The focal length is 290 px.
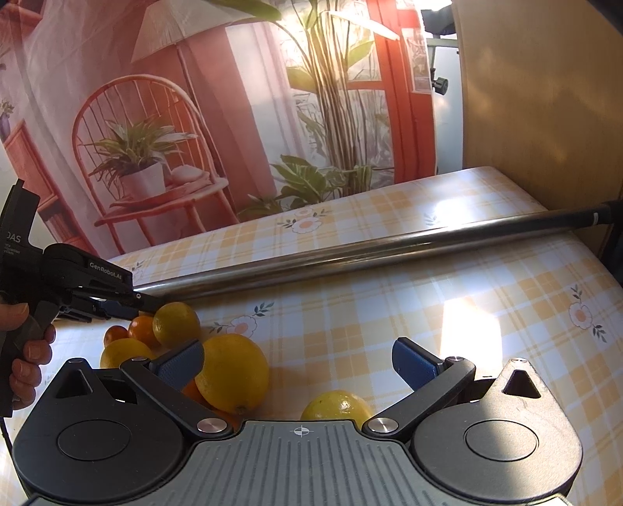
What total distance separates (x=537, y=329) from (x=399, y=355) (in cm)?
16.7

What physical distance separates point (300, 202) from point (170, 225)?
1.196 feet

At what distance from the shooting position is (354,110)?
0.527 meters

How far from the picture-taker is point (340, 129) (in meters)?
0.565

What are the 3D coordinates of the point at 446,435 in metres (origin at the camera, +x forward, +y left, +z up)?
(0.050, -0.032, -0.035)

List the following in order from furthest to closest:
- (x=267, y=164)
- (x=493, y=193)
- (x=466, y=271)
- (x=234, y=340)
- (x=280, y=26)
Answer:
(x=267, y=164)
(x=280, y=26)
(x=493, y=193)
(x=466, y=271)
(x=234, y=340)

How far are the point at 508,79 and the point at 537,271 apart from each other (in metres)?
0.304

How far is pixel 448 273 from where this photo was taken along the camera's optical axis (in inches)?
10.00

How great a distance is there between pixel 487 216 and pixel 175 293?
0.377 m

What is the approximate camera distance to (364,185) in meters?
0.641

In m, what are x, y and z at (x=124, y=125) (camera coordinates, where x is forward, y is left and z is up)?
(0.544, 0.421, 0.355)

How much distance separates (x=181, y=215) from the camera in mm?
724

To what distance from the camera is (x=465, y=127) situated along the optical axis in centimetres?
39.9

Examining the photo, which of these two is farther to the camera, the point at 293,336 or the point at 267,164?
the point at 267,164

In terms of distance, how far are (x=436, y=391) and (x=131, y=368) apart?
9.2cm

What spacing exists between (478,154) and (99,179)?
89.9 centimetres

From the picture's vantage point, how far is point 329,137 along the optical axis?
0.579m

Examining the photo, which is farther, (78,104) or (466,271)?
(78,104)

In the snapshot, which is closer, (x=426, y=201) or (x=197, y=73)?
(x=426, y=201)

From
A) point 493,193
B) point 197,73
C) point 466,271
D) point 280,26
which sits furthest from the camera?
point 197,73

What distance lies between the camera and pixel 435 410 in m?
0.065

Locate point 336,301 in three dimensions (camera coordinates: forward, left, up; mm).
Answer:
(265, -34, -26)

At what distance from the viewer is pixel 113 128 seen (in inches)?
21.43
